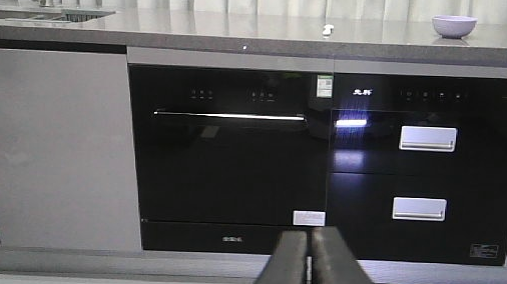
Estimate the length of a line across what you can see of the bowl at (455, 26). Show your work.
Real size ≈ 11.6 cm
Edge pixels: (433, 26), (474, 26)
Size in pixels = 474 − 433 = 41 px
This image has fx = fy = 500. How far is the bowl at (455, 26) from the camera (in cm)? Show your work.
Distance from the camera = focal length × real size / size in pixels = 500 × 11.6 / 41 = 141.5 cm
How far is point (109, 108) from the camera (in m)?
1.441
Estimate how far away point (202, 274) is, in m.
1.667
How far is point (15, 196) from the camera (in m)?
1.551
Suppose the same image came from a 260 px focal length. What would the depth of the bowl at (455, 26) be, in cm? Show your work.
Distance from the camera = focal length × real size / size in pixels = 260 × 11.6 / 41 = 73.6 cm
